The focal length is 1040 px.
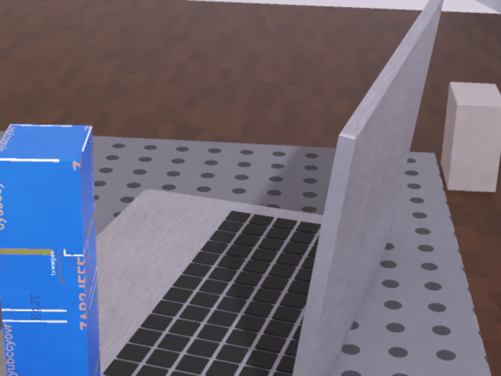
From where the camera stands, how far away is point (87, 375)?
0.51m

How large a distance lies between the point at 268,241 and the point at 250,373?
17.6cm

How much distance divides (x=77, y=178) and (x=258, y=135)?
2902mm

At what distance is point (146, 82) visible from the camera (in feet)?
12.60

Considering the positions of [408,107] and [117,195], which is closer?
[408,107]

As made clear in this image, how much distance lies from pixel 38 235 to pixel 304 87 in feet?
11.15

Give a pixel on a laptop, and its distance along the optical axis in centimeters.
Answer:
[258, 259], 75.3 centimeters

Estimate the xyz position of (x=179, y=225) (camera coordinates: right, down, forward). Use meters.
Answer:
(-0.055, 0.029, 0.802)

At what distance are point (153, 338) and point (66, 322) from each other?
6.35 inches

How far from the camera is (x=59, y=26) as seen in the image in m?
4.54

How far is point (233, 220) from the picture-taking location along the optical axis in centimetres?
81.3

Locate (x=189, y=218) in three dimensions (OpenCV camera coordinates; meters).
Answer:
(-0.047, 0.024, 0.814)

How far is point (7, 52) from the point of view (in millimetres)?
4155

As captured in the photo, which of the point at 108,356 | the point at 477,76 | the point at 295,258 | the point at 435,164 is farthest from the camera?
the point at 477,76

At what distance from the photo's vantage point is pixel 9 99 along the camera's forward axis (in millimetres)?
3628

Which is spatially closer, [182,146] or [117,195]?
[117,195]

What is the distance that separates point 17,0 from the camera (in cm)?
495.2

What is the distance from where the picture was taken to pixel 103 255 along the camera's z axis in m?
0.75
